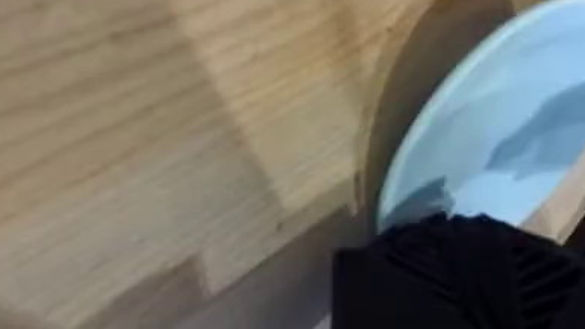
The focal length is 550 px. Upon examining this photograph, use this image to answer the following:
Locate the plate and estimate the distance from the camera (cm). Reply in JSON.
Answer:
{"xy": [503, 112], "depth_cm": 18.5}

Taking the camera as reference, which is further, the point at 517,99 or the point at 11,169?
the point at 517,99

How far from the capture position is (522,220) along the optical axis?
21.1cm

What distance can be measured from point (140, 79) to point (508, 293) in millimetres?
112

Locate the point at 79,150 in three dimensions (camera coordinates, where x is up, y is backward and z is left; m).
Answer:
(0.002, -0.097, 0.036)

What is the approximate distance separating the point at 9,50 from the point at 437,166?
0.133 metres

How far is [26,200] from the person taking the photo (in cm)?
9.2

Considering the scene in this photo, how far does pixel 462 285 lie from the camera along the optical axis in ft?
0.501

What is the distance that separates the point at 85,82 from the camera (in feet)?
0.308

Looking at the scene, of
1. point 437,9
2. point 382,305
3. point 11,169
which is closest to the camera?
point 11,169

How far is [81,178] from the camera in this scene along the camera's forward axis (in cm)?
9.9

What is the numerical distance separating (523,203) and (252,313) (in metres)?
0.120

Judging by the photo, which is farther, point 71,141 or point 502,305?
point 502,305

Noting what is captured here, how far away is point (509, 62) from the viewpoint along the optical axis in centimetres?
17.2

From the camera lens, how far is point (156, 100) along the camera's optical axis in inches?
4.16

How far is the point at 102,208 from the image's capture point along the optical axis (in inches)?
4.08

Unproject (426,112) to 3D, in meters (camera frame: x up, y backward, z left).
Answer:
(0.016, -0.169, -0.042)

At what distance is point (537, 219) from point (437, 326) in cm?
24.7
